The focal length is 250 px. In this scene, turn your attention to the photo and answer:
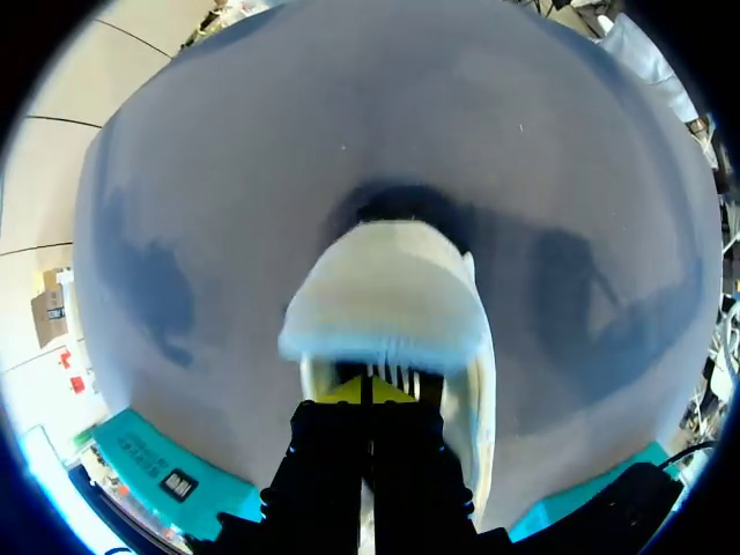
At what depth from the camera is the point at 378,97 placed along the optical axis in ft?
0.46

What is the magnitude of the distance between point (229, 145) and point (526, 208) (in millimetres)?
241

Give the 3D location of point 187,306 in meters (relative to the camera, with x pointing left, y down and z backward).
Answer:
(0.176, 0.023, -0.191)

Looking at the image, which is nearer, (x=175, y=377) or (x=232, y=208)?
(x=232, y=208)

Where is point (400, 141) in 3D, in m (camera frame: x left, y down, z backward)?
(-0.022, -0.095, -0.144)

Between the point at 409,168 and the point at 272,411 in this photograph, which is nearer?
the point at 409,168

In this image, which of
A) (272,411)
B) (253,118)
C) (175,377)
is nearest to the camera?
(253,118)

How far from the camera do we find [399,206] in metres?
0.15

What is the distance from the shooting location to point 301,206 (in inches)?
6.32

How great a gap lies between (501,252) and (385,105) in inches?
5.16

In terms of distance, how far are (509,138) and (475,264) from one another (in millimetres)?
98

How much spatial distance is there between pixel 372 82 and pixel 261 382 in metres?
0.26

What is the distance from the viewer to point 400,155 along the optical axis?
0.478ft

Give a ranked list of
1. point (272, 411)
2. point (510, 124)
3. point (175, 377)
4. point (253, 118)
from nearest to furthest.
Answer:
point (510, 124) < point (253, 118) < point (272, 411) < point (175, 377)

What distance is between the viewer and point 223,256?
0.578 ft

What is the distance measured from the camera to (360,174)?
0.497 ft

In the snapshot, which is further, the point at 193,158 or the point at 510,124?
the point at 193,158

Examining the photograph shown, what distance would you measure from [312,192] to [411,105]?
96 millimetres

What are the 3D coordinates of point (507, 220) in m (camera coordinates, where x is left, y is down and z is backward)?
(-0.093, -0.042, -0.141)

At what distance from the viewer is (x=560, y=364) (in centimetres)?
14.7

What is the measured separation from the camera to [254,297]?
0.579 ft

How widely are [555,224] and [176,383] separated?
417 millimetres

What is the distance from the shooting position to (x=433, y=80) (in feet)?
0.43
